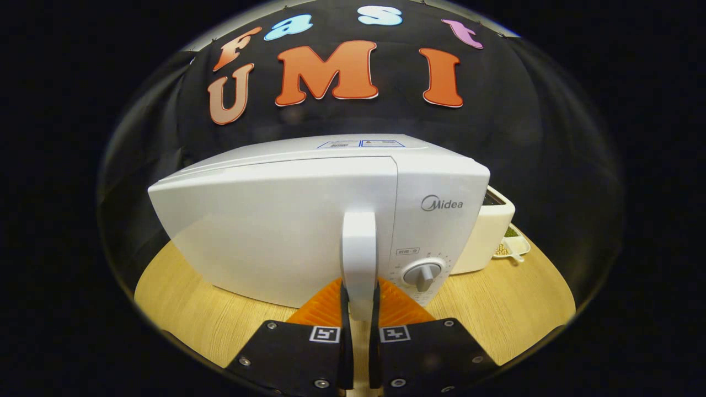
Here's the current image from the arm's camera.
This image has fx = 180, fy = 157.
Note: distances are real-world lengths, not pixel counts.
Measure pixel x=354, y=106 to pixel x=268, y=302, straight line. Approx. 24.0 inches.
How far into the scene is pixel x=313, y=248, counting from the camera? Approx. 5.4 inches.
At what distance from the camera does pixel x=295, y=238 appear? Approx. 5.2 inches.
Along the viewing direction, how far away is pixel x=333, y=311? Approx. 3.7 inches.
So how far is pixel x=295, y=238 from pixel x=333, y=311? Approx. 2.7 inches.
Which sits in front relative to the camera, pixel x=308, y=180 or pixel x=268, y=302? Pixel x=308, y=180.
Looking at this photo, would you say pixel x=354, y=106 is nearer to the camera than pixel x=438, y=183? Return a boolean. False
distance pixel x=308, y=180 and pixel x=313, y=248 Approx. 2.6 inches.
